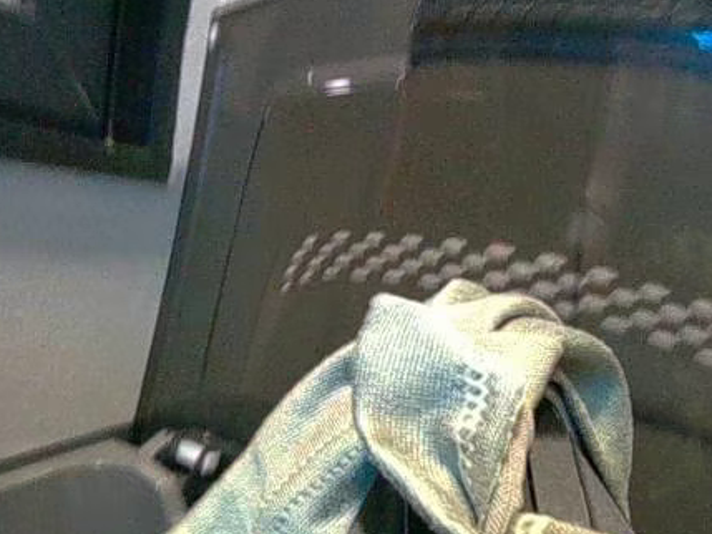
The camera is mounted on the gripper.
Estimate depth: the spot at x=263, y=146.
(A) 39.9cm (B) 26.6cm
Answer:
(A) 39.9cm
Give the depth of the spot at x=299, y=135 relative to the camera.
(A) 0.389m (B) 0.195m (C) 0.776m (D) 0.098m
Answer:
(A) 0.389m
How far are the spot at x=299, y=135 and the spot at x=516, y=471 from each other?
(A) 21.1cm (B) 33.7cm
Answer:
(B) 33.7cm
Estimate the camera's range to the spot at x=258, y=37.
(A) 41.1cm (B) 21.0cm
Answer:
(A) 41.1cm
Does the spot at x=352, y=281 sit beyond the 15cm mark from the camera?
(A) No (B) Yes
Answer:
(B) Yes
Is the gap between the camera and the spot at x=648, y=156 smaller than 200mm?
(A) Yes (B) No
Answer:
(B) No
